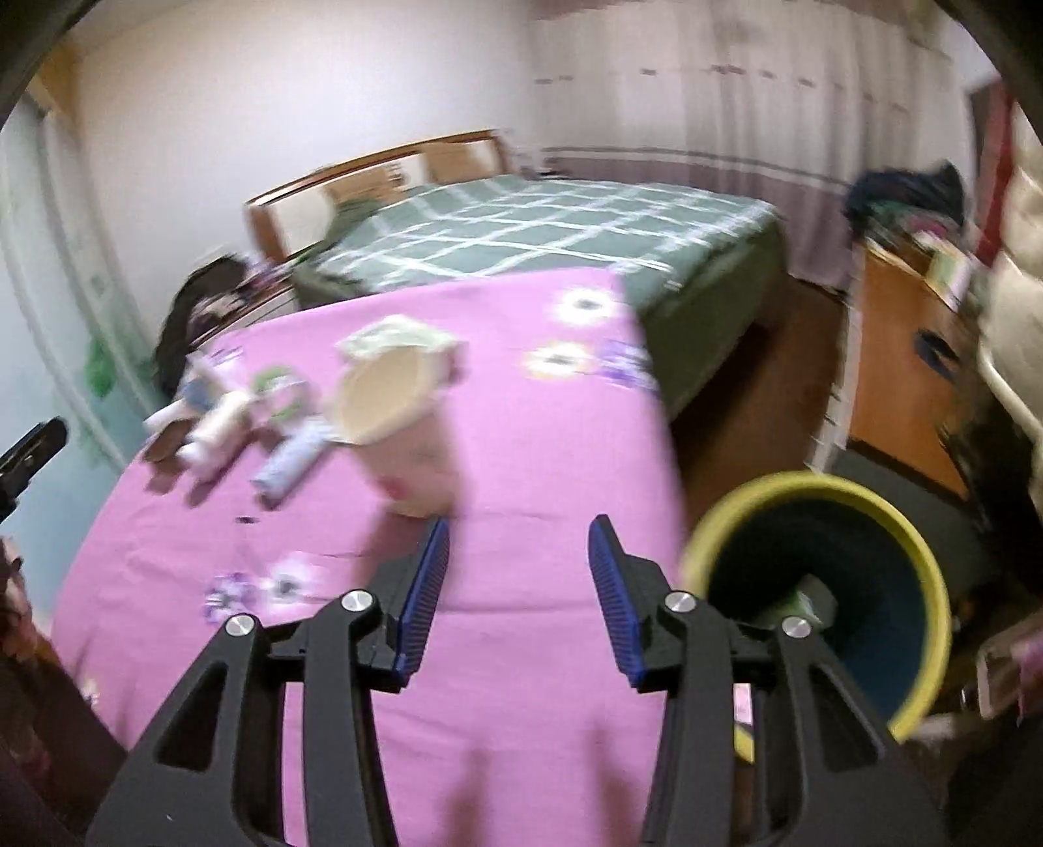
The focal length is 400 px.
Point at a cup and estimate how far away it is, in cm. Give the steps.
Location: (375, 386)
Opposite edges: (379, 353), (405, 514)
Size in the image = √((405 - 379)² + (514 - 353)²) = 163 px
Physical size ≈ 9.9 cm
Distance = focal length · physical size / size in the image = 400 · 9.9 / 163 = 24.3 cm
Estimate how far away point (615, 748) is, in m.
0.13
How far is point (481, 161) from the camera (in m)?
2.45
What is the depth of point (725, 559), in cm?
26.7
